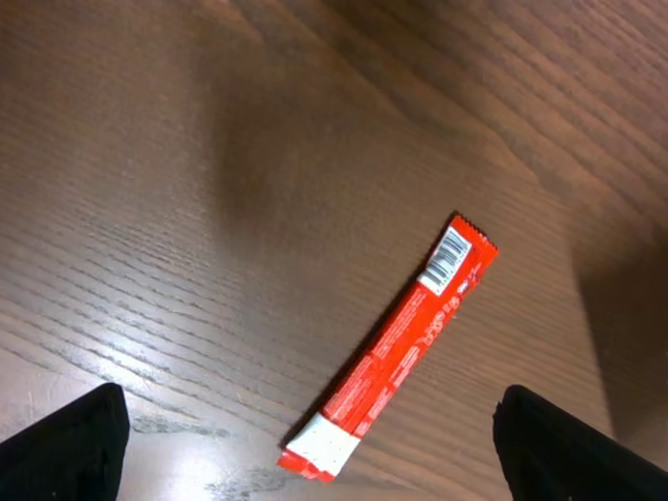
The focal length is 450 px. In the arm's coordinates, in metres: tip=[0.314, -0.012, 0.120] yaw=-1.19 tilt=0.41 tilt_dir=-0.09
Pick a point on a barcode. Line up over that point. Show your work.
Barcode: pixel (454, 248)
Spot straight below the gripper: (255, 294)
Gap right in the image ~ 0.100 m
Gap up in the image ~ 0.022 m
Image right, in the arm's axes = (cos(yaw), sin(yaw)) = (cos(-1.19), sin(-1.19)) = (0.372, -0.928)
Image up, in the arm's axes = (-sin(yaw), cos(yaw)) = (0.928, 0.372)
Move = gap right * image right + gap up * image up = 0.100 * (0.372, -0.928) + 0.022 * (0.928, 0.372) = (0.058, -0.085) m
Goal = tip + move = (0.314, -0.012) + (0.058, -0.085) = (0.372, -0.097) m
Distance to move = sqrt(0.058**2 + (-0.085)**2) = 0.103 m
Already lined up (within 0.02 m)? 0.103 >= 0.02, so no
